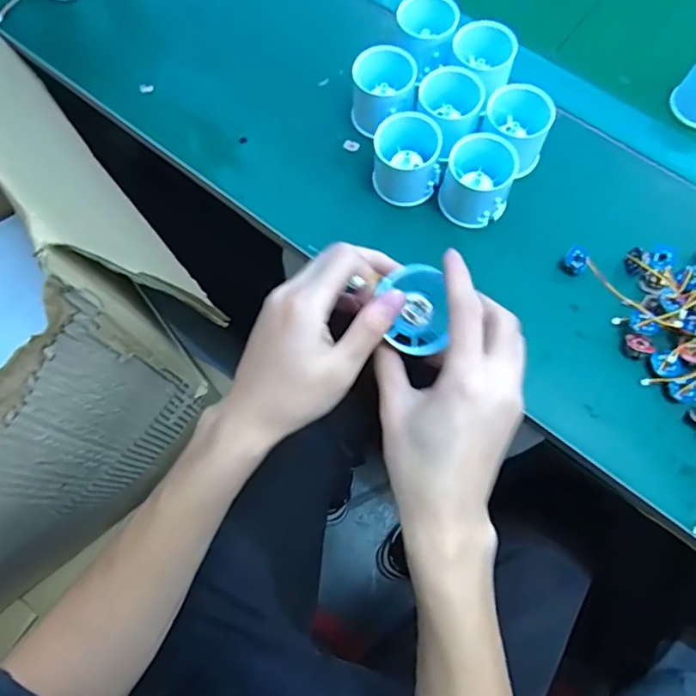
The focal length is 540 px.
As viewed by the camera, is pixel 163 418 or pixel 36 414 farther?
pixel 163 418

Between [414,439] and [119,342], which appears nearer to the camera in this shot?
[414,439]

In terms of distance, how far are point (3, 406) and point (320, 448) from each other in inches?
13.33

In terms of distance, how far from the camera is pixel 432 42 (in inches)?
18.01

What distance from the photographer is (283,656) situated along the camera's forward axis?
46.5 cm

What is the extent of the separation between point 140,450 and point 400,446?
28.7 centimetres

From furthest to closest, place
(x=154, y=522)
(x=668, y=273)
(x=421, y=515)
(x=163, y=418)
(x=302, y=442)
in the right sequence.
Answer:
1. (x=302, y=442)
2. (x=163, y=418)
3. (x=668, y=273)
4. (x=154, y=522)
5. (x=421, y=515)

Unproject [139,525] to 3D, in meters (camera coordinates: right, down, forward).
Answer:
(-0.126, 0.107, 0.326)

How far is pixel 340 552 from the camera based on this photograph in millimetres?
991

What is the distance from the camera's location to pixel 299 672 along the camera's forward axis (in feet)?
1.49

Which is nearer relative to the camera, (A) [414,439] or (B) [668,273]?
(A) [414,439]

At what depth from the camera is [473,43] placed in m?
0.45

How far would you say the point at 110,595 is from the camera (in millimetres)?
320

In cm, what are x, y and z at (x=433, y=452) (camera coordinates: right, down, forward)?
(4.5, 5.6, 28.7)

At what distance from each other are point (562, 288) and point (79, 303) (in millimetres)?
348

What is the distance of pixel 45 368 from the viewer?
31.9 cm

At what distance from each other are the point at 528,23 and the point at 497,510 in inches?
46.17

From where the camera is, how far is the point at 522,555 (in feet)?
1.84

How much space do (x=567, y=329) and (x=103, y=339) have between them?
333 mm

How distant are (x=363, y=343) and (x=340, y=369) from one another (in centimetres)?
2.1

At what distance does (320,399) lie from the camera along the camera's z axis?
1.042ft

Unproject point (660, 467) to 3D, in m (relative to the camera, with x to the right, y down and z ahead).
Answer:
(0.224, 0.086, 0.387)

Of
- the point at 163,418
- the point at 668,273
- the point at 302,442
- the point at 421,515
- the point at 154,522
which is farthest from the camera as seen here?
the point at 302,442
